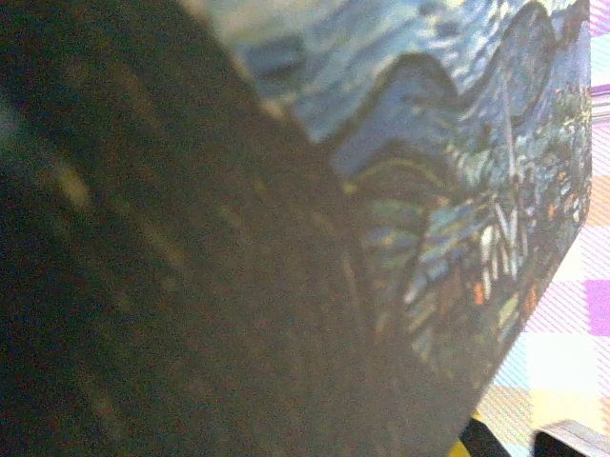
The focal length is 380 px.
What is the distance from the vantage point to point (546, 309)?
615 mm

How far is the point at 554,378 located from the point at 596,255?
21.0 centimetres

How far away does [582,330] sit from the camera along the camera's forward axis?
58.8 cm

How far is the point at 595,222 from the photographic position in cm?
61.4

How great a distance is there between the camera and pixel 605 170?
2.049 feet

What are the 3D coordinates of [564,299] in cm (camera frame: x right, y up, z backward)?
(43.6, -11.5, -60.8)

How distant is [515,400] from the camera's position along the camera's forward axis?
604 mm

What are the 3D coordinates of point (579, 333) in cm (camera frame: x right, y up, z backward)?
(44.5, -16.6, -58.9)

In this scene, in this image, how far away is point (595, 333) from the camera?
58.0cm

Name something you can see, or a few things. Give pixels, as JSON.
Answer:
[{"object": "tin", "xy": [457, 143]}]

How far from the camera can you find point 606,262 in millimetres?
595

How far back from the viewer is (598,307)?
0.587m
